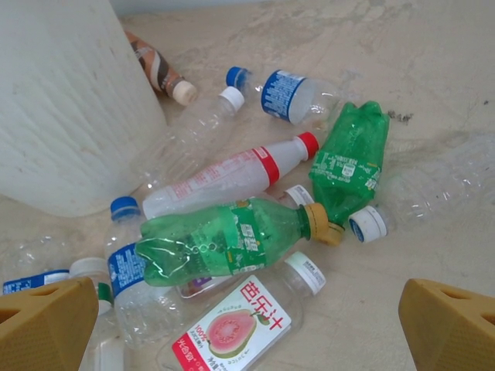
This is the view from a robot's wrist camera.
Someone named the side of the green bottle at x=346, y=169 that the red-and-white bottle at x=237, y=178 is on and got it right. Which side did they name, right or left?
Left.
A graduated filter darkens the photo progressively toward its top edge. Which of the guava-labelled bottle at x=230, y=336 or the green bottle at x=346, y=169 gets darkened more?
The green bottle.
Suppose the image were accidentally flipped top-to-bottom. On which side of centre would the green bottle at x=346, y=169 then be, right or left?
Right.
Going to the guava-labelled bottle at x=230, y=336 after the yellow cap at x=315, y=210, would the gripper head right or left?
Left.
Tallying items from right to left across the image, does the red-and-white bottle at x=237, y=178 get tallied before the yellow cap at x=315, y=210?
No.
